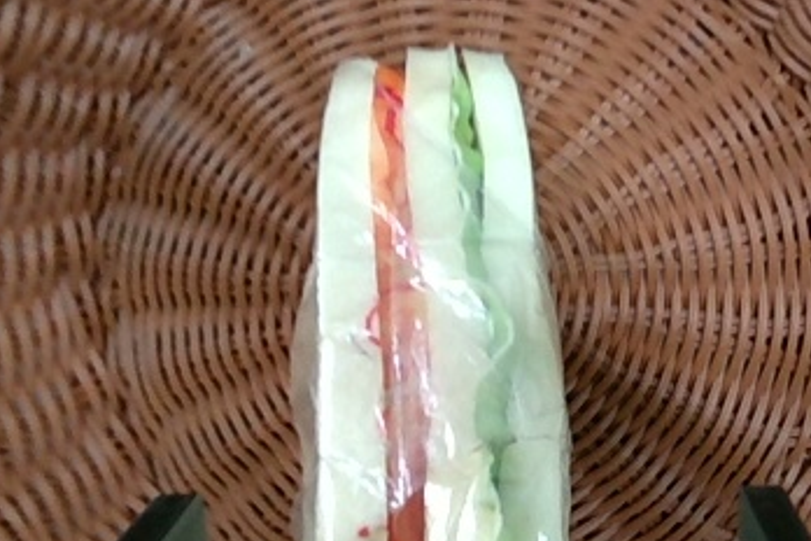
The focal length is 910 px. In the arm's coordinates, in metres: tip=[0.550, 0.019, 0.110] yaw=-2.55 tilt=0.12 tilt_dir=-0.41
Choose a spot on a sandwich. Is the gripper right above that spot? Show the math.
Sandwich: pixel (441, 381)
Spot straight below the gripper: (471, 447)
Gap right in the image: about -0.007 m
Gap up in the image: about 0.009 m
Image right, in the arm's axes = (cos(yaw), sin(yaw)) = (cos(-2.55), sin(-2.55)) = (-0.830, -0.558)
Image up, in the arm's axes = (-sin(yaw), cos(yaw)) = (0.558, -0.830)
Move = gap right * image right + gap up * image up = -0.007 * (-0.830, -0.558) + 0.009 * (0.558, -0.830) = (0.011, -0.004) m
Goal = tip + move = (0.550, 0.019) + (0.011, -0.004) = (0.561, 0.015) m
Length of the move = sqrt(0.011^2 + (-0.004)^2) = 0.012 m
Lined up (within 0.02 m)? 0.012 < 0.02, so yes
